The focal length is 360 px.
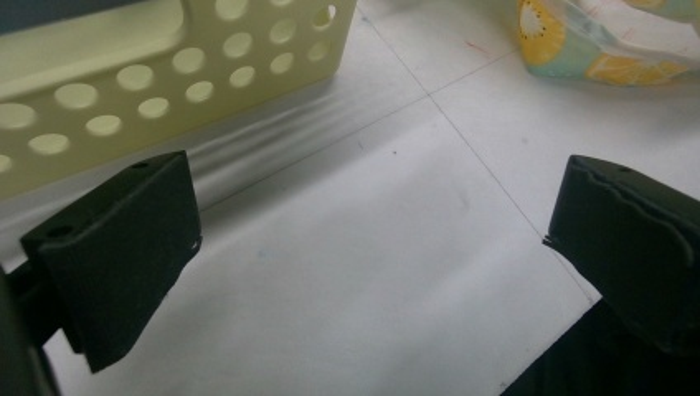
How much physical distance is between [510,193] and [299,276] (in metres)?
0.10

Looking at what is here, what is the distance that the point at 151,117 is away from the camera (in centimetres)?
11.8

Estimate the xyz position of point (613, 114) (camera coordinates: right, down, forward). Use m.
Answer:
(0.131, -0.042, 0.177)

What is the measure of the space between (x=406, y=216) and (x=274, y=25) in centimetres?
8.2

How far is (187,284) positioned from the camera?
11.9cm

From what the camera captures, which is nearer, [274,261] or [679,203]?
[679,203]

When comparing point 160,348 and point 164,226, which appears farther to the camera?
point 160,348

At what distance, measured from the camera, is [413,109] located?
0.523 ft

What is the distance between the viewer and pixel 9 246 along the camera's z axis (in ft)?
0.38

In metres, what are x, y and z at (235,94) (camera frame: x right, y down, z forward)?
(-0.042, -0.038, 0.131)

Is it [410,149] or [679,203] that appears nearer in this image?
[679,203]

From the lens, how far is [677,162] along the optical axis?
172 mm

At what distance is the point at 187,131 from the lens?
135 mm

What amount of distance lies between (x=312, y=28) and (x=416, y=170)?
0.07 m

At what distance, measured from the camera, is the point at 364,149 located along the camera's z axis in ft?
0.49

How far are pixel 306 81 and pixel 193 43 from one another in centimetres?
5.6

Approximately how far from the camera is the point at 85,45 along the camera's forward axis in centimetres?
14.2

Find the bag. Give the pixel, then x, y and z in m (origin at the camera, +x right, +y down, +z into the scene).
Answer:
[606, 42], at (0.108, -0.066, 0.149)
